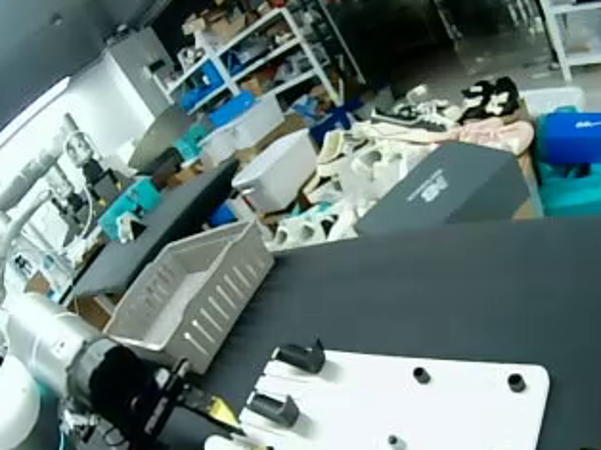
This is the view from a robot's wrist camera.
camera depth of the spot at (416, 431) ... 0.26 metres
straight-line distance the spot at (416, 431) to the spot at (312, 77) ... 3.87 metres
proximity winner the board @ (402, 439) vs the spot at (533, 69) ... The board @ (402, 439)
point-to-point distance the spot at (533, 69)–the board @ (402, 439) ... 3.48 metres
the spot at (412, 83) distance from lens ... 3.93 metres
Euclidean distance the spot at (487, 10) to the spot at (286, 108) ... 2.22 metres
